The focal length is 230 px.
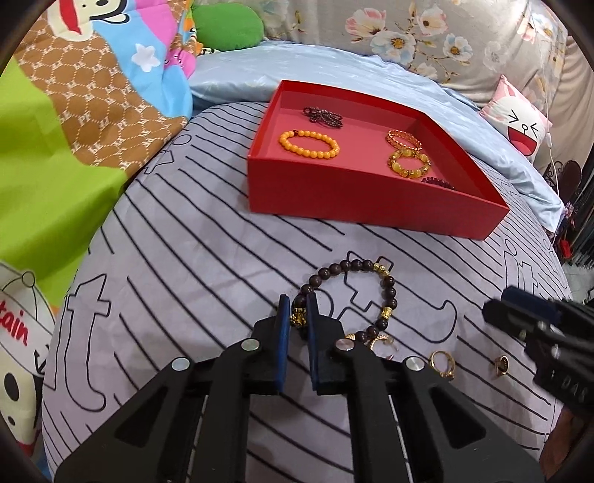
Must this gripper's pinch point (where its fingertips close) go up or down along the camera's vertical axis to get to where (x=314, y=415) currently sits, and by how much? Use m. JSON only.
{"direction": "down", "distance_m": 0.055}

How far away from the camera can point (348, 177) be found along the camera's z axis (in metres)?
0.140

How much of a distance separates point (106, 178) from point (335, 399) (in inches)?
9.60

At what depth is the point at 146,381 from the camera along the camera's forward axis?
87mm

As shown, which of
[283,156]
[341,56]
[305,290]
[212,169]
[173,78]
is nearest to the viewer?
[305,290]

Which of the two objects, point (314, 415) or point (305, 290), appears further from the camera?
point (305, 290)

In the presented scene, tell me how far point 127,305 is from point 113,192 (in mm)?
114

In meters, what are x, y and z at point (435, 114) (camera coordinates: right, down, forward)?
(0.299, -0.275, 0.370)

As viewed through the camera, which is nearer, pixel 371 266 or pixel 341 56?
pixel 371 266

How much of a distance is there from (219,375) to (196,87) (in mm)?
406

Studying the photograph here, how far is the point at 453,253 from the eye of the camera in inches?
6.75

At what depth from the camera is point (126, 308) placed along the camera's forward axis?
109 mm

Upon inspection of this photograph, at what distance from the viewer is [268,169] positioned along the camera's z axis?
0.451 feet

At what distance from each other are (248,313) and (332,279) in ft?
0.188

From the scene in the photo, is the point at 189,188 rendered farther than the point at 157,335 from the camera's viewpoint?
Yes

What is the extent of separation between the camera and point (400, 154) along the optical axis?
0.259m

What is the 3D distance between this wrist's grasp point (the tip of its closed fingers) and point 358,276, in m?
0.047

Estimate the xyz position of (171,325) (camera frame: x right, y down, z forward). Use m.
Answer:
(-0.072, 0.048, 0.111)

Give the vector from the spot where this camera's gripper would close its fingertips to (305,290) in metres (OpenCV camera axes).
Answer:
(0.005, -0.005, 0.004)

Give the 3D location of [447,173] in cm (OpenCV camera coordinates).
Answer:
(20.2, -9.1, 25.0)

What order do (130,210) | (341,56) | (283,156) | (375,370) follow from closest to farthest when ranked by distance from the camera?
1. (375,370)
2. (130,210)
3. (283,156)
4. (341,56)

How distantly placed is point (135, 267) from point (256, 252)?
3.44 inches

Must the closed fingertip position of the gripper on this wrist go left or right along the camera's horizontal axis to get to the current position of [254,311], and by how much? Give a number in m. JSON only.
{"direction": "left", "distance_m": 0.024}

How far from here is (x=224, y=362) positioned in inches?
2.69

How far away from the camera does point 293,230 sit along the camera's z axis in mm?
166

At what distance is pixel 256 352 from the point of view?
0.248 feet

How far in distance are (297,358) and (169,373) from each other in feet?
0.232
